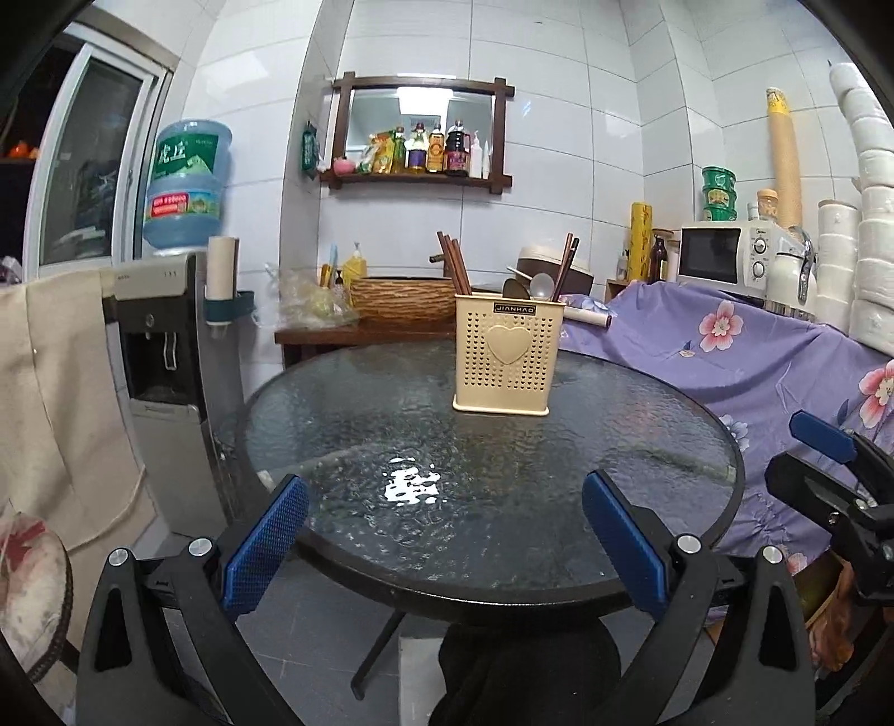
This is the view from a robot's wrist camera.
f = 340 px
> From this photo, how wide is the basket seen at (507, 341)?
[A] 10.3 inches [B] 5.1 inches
[B]
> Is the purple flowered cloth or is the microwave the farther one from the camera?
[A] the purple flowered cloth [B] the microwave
[B]
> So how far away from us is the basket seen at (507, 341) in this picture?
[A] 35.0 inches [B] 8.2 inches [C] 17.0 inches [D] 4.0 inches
[C]
